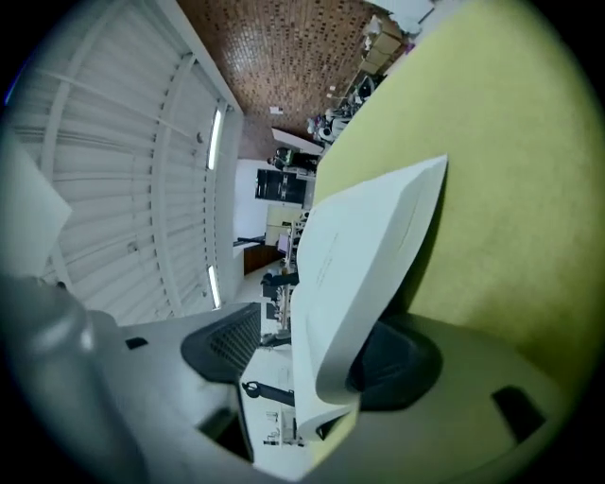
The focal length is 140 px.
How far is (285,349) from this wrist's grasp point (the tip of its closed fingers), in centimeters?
393.5

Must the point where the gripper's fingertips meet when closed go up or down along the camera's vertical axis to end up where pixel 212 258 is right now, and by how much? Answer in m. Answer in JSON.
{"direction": "down", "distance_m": 0.538}

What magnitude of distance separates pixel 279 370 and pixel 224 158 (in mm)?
5302

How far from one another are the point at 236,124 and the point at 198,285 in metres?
4.45

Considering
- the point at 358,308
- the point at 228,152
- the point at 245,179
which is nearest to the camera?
the point at 358,308

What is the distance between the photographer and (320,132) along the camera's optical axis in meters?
2.92

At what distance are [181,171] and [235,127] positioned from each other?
7.057 ft

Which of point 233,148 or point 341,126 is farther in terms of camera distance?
point 233,148

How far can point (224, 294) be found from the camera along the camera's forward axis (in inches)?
169.44

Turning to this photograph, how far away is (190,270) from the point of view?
108.34 inches

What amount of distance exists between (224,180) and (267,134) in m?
2.50

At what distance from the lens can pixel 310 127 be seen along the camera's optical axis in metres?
3.33

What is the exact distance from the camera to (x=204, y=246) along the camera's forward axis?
3.34m

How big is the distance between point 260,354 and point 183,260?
2.73 m

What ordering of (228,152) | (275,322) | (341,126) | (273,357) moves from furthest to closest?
1. (275,322)
2. (228,152)
3. (273,357)
4. (341,126)

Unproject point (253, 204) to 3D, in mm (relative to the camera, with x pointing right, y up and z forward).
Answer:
(-3120, 2040, 8428)

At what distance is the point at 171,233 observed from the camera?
208.2 cm

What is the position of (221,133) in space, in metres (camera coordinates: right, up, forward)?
(-2.120, 2.666, 2.884)

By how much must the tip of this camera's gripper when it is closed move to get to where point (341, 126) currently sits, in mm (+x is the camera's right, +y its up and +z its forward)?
(528, 1614, 1565)

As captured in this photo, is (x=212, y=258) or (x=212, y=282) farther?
(x=212, y=258)

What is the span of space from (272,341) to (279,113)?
17.034 ft

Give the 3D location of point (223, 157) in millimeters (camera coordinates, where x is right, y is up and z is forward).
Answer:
(-2132, 2121, 3191)

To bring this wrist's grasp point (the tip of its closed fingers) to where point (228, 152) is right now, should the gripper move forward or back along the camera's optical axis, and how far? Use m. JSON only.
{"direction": "forward", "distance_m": 3.152}

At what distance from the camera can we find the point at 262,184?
28.518ft

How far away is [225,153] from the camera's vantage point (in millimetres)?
3189

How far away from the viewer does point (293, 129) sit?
3.96 m

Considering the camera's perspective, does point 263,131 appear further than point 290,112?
Yes
